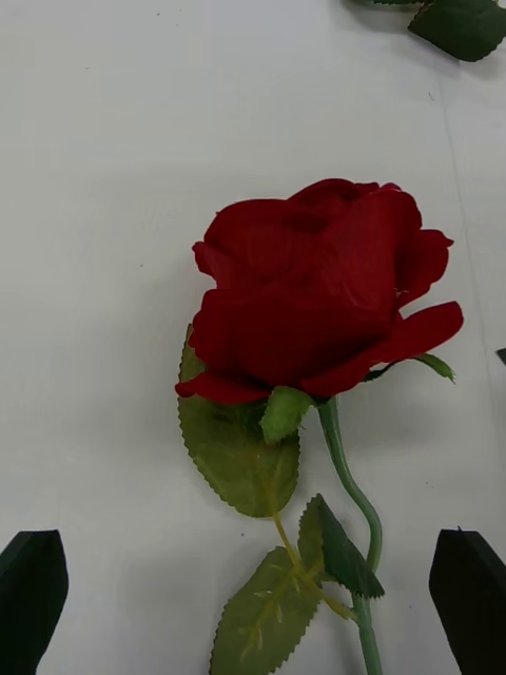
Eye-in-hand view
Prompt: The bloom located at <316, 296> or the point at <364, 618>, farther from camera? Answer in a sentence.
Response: Between the bloom located at <316, 296> and the point at <364, 618>, the one lying at greater depth is the point at <364, 618>.

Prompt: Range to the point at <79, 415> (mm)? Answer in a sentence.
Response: The camera sees the point at <79, 415> at a depth of 164 mm.

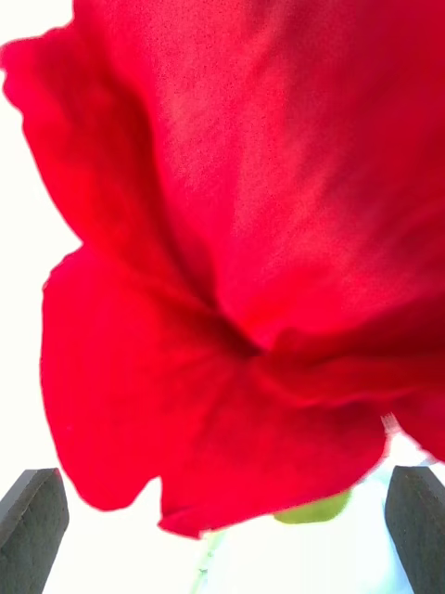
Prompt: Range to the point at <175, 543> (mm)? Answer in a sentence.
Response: The camera sees the point at <175, 543> at a depth of 141 mm.

